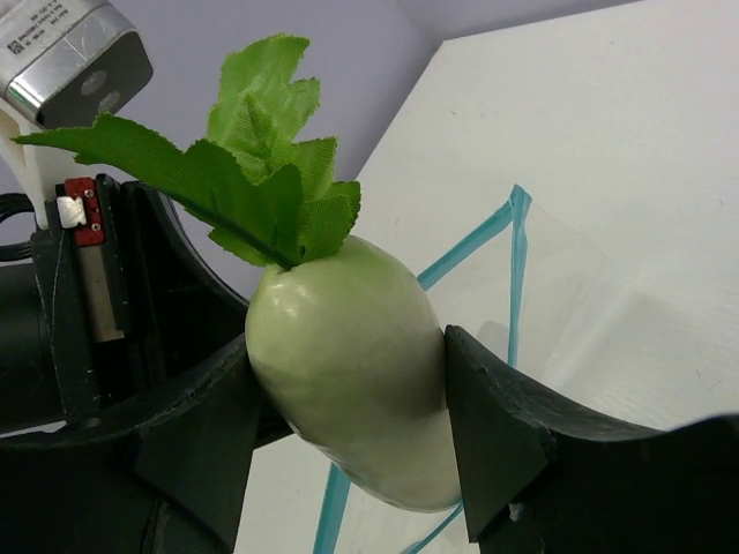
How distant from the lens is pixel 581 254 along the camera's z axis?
350mm

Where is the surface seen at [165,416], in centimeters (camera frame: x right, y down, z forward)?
(-3.6, 2.4, 7.9)

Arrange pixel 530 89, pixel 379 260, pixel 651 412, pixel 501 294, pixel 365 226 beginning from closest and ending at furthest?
pixel 379 260 → pixel 651 412 → pixel 501 294 → pixel 530 89 → pixel 365 226

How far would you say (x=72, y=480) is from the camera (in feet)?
0.16

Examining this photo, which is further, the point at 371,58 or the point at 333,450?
the point at 371,58

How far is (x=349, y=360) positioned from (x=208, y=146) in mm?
57

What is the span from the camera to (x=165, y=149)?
92mm

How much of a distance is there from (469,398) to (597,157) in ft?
1.15

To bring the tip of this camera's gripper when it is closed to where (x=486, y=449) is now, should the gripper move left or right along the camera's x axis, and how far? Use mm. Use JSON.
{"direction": "right", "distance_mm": 28}

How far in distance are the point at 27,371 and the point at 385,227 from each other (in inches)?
17.54

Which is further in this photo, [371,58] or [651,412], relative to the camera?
[371,58]

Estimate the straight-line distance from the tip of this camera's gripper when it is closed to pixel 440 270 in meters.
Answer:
0.31

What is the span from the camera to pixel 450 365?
0.13 metres

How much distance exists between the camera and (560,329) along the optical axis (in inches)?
13.08

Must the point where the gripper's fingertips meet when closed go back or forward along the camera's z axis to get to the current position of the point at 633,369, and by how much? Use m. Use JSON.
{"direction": "forward", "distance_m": 0.135}

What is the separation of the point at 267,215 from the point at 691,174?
334 mm

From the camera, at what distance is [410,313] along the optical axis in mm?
119

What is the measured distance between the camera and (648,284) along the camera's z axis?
11.93 inches

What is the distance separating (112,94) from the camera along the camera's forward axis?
0.17 metres

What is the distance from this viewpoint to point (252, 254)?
116 mm

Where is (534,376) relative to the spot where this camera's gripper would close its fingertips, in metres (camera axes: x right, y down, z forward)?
(0.123, 0.051, 0.180)

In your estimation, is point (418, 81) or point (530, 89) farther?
point (418, 81)

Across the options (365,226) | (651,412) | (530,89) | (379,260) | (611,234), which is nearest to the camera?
(379,260)

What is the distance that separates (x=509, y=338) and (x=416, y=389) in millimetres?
258

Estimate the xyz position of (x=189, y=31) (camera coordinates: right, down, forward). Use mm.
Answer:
(-222, -304, 552)

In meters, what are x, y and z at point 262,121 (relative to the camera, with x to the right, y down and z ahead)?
(-0.025, -0.037, 0.105)

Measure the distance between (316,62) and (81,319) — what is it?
0.60 m
